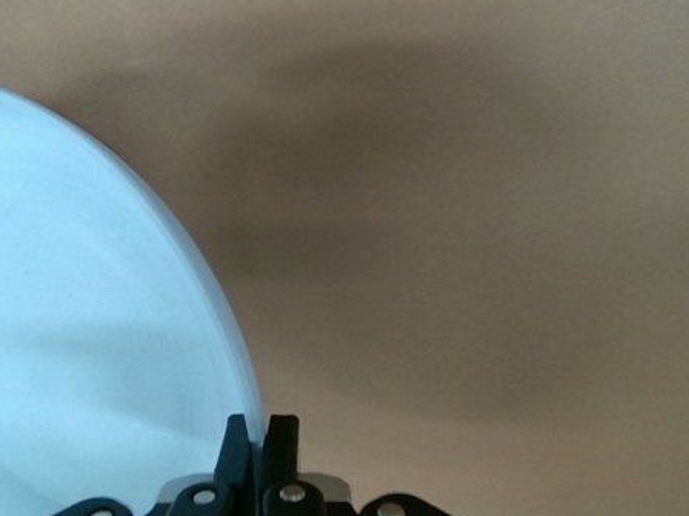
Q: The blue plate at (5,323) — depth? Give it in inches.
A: Approx. 8.1 inches.
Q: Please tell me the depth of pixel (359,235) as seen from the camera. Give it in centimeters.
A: Approx. 29.1 centimeters.
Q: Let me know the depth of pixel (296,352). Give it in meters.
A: Approx. 0.325 meters.
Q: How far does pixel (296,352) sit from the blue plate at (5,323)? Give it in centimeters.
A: Approx. 15.5 centimeters.
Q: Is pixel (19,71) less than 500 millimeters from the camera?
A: Yes.
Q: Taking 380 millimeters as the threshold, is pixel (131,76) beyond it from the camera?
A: No.
